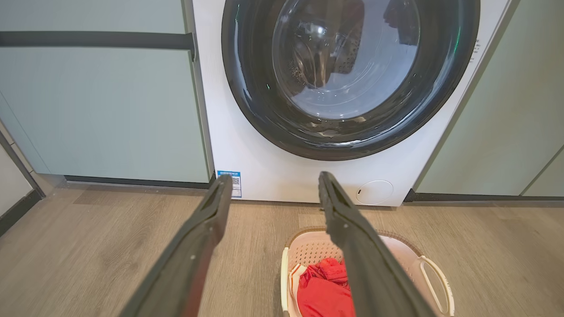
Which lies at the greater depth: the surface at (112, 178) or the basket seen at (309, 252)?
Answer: the surface at (112, 178)
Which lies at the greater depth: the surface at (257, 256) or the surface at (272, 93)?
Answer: the surface at (257, 256)
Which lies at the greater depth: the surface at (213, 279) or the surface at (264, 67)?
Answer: the surface at (213, 279)
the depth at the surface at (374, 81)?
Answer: approximately 492 mm
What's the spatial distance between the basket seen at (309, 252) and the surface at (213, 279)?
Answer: approximately 244 mm
